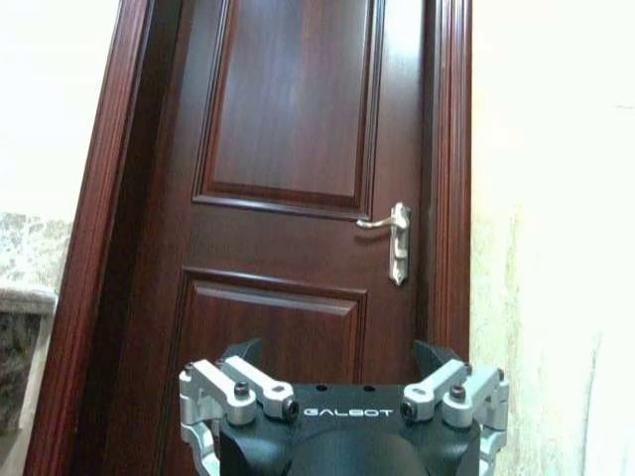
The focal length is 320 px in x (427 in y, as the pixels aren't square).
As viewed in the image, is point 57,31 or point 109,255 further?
point 57,31

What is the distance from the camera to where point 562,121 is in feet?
2.224

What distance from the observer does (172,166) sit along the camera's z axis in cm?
81.3

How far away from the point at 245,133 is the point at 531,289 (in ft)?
2.279

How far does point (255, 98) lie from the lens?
838 mm

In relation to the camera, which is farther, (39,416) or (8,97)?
(8,97)

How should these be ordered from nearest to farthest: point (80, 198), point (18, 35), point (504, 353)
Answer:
point (504, 353), point (80, 198), point (18, 35)

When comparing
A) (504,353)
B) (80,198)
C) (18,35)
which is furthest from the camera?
(18,35)

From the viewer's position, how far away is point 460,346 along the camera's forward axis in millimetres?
597

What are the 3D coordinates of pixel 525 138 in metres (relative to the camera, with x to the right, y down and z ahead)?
(0.431, -0.166, 0.677)

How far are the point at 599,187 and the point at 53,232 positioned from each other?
1129 mm

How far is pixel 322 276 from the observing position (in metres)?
0.750

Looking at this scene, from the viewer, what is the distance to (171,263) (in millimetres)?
771

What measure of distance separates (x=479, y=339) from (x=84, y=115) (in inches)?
36.41

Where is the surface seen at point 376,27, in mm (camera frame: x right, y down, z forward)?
(146, -429, 851)

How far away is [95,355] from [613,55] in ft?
3.943

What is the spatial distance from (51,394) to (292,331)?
0.477m

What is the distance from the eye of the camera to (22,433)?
623 millimetres

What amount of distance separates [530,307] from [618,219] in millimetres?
228

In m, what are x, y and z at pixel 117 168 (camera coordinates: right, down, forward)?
(-0.445, -0.122, 0.698)

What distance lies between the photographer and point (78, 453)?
0.638 meters

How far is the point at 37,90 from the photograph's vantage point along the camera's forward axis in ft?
2.423

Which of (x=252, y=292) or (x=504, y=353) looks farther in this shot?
(x=252, y=292)
